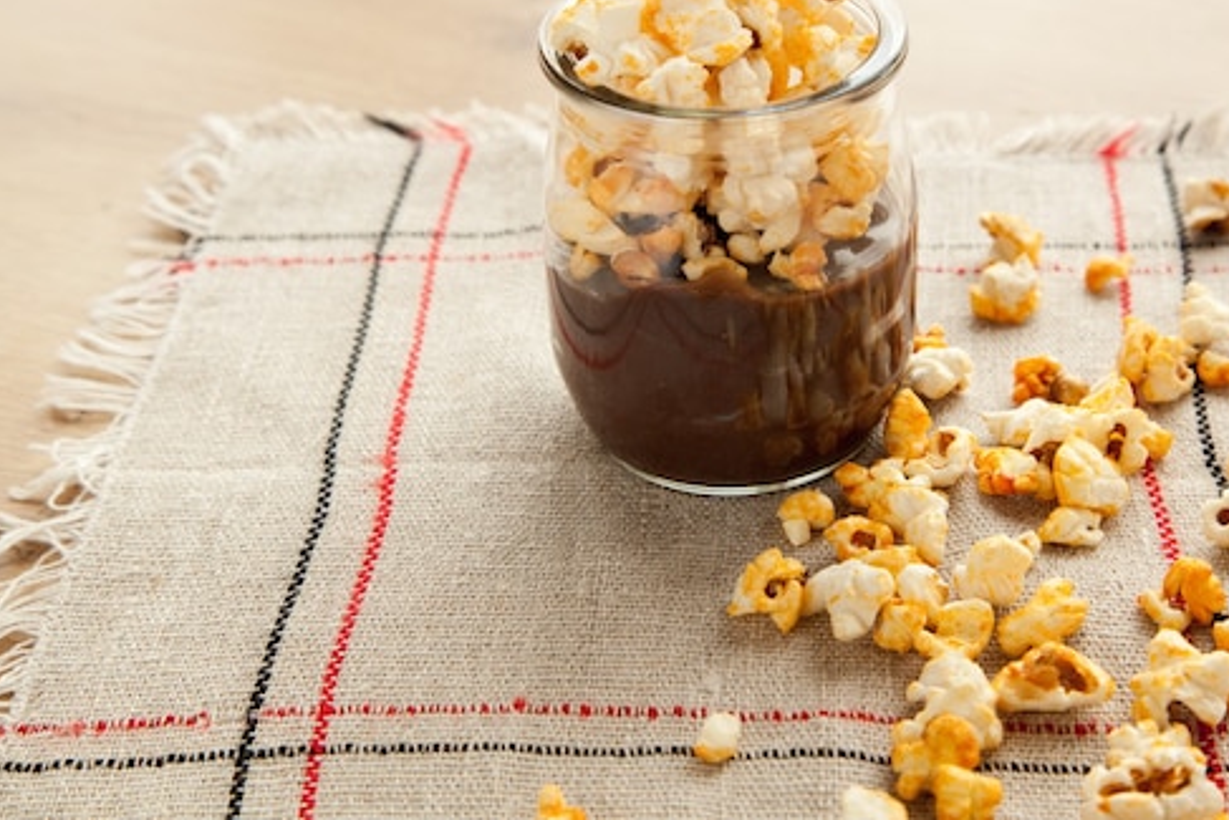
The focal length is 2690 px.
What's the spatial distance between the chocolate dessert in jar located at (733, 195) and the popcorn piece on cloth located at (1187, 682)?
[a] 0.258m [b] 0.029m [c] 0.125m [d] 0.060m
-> c
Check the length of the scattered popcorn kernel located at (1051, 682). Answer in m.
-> 0.022m.
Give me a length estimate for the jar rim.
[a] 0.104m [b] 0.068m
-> b
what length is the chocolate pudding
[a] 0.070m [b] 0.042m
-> a
